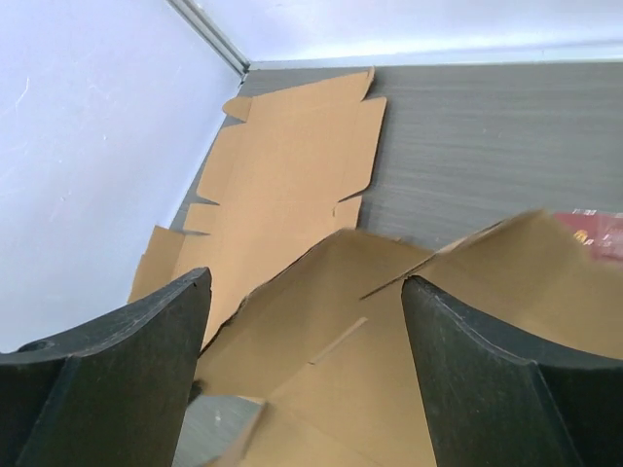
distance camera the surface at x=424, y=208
49.4 centimeters
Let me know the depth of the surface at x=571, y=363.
6.1 centimeters
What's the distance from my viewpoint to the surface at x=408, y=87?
58.1 centimeters
